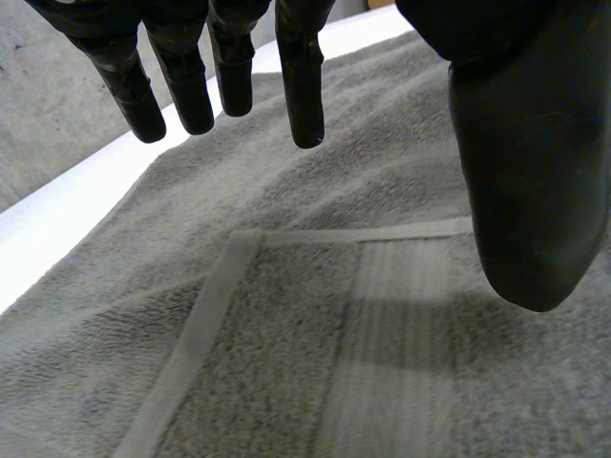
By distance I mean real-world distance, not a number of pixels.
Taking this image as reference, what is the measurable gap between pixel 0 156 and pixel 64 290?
1.394 feet

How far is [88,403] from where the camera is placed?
0.473 feet

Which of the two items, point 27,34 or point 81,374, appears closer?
point 81,374

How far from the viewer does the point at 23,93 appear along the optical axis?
525 mm

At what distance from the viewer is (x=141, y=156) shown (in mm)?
483

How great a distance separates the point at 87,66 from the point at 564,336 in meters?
0.703

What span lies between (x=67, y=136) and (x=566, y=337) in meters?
0.667

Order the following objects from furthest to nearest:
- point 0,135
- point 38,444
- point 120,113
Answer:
point 120,113, point 0,135, point 38,444

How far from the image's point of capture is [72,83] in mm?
572

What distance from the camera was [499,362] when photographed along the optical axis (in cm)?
10.5

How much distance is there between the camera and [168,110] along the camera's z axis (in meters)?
0.669

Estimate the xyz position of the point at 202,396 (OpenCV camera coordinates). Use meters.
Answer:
(-0.035, 0.055, 0.124)

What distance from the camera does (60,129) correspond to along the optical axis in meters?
0.565

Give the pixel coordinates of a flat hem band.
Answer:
(199, 329)

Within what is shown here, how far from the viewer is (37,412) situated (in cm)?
14.8

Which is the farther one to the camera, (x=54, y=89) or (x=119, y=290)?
(x=54, y=89)

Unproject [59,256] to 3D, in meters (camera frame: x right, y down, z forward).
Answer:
(-0.211, 0.021, 0.318)

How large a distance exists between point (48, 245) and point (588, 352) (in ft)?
1.332
